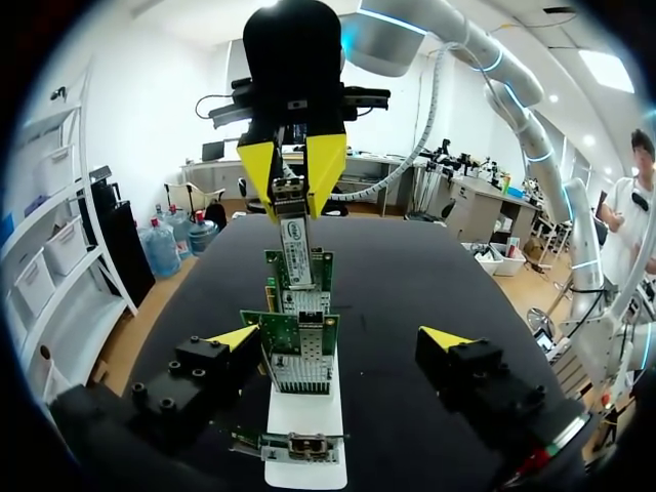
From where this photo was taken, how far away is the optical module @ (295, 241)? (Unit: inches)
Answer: 4.7in
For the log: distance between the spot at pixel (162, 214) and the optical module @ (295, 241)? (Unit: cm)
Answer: 213.4cm
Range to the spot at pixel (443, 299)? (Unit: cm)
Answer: 36.6cm
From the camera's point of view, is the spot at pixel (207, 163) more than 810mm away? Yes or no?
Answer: yes
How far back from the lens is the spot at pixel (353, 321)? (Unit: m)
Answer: 0.317m
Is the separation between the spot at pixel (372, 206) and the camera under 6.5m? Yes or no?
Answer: yes
